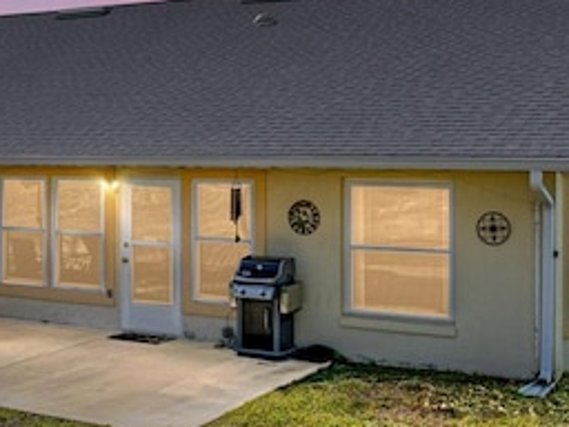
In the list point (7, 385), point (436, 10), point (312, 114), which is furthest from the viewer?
point (436, 10)

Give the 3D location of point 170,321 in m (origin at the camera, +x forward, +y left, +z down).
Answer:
(12.05, 1.57, 1.46)

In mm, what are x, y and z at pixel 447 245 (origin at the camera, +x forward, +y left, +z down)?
(10553, -1846, 353)

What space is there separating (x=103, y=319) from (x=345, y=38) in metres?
5.76

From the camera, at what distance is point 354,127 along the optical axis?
11.0 m

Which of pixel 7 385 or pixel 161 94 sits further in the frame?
pixel 161 94

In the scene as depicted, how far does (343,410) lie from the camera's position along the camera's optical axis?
345 inches

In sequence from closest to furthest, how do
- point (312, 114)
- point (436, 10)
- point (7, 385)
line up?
point (7, 385)
point (312, 114)
point (436, 10)

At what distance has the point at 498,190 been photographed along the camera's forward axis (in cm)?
1027

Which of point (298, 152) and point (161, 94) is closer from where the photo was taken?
point (298, 152)

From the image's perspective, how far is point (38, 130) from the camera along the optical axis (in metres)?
13.1

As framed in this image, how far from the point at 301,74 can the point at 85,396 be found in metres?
6.16

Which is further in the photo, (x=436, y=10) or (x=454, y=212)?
(x=436, y=10)

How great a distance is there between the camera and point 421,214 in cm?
1068

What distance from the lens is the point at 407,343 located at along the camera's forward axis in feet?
35.3

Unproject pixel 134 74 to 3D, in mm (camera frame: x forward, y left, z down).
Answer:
(14529, 2520, -2337)

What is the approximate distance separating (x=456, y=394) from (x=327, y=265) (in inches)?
90.9

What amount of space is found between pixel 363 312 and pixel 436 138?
229cm

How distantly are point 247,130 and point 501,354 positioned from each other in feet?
13.4

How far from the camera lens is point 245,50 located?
47.5 ft

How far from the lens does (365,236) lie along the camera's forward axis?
10.9 metres

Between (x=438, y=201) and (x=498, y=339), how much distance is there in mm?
1663

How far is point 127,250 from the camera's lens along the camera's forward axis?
12260 mm
